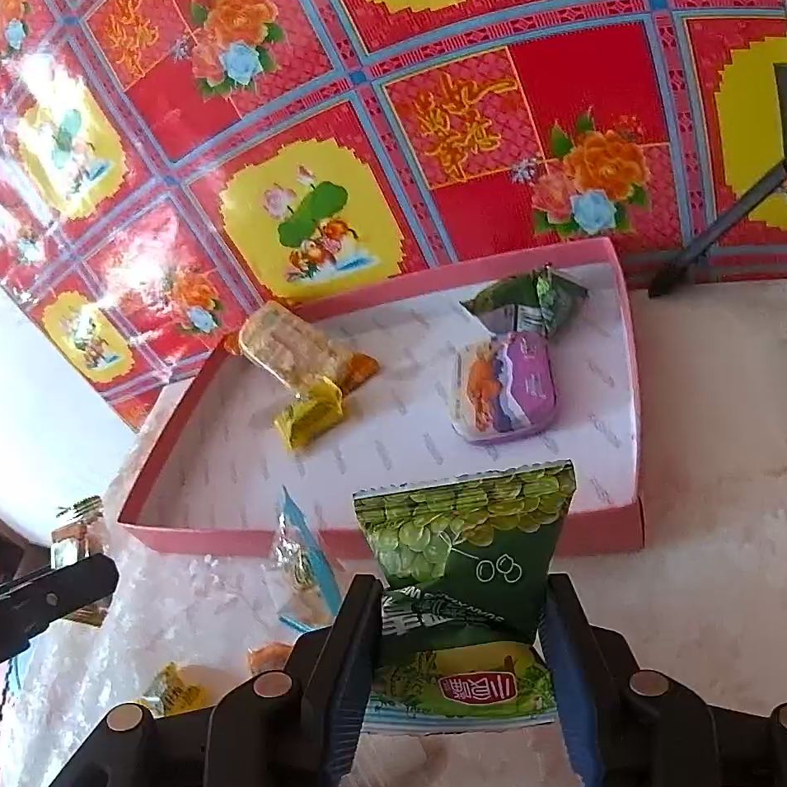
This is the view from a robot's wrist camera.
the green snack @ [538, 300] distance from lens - 24.1 centimeters.
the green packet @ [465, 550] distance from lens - 10.3 centimeters.
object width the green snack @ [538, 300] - 3.0 centimeters.
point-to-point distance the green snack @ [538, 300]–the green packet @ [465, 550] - 17.1 centimeters.
